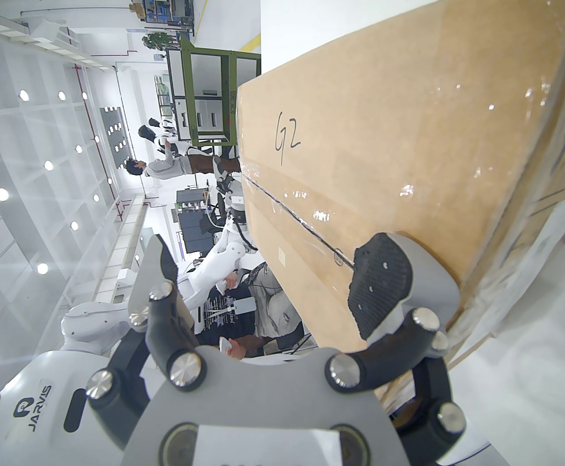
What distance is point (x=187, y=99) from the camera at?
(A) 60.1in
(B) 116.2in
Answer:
A
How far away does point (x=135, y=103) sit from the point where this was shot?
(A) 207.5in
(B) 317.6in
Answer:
A
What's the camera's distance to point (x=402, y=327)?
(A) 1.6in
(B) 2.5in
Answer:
B
